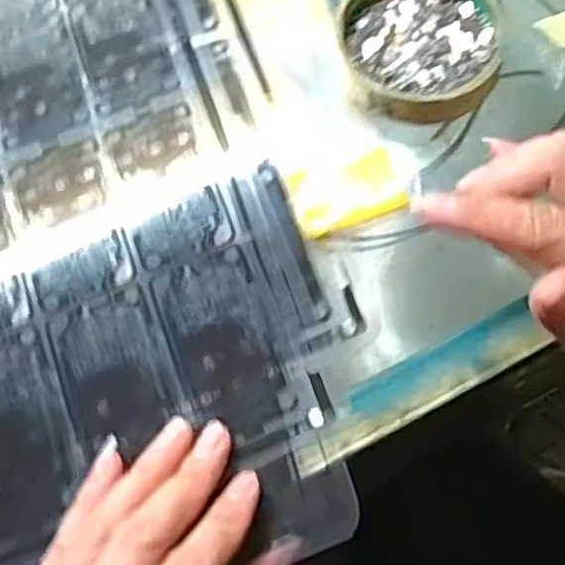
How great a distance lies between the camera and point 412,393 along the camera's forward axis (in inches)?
11.86

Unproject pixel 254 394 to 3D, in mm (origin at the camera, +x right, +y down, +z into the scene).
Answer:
(-10, 44, 307)

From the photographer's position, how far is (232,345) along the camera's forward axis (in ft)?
1.028

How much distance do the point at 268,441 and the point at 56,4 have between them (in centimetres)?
24.9

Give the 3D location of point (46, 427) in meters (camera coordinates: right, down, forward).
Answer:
(-0.091, 0.055, 0.315)

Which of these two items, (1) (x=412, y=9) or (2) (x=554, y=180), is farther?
(1) (x=412, y=9)

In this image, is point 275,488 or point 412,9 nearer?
point 275,488

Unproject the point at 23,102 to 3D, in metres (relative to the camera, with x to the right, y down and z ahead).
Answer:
(-0.123, -0.088, 0.360)

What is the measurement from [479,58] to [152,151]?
0.526ft

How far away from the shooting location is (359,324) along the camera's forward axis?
1.011 ft

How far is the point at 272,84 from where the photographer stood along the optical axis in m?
0.341

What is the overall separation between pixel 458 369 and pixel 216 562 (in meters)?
0.115

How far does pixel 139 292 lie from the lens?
1.056 ft

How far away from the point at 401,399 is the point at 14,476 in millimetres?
154

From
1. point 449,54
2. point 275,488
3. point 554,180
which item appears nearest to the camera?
point 554,180

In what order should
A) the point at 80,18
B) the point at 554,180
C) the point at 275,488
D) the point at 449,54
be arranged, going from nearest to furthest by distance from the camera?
the point at 554,180 → the point at 275,488 → the point at 449,54 → the point at 80,18

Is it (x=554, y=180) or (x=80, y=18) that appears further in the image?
(x=80, y=18)

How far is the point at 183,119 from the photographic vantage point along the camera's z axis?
34.0 centimetres

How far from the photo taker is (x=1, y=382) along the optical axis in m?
0.320

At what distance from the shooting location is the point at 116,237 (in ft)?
1.072

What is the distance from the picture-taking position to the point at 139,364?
0.315 m

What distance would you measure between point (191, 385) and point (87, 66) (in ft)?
0.547
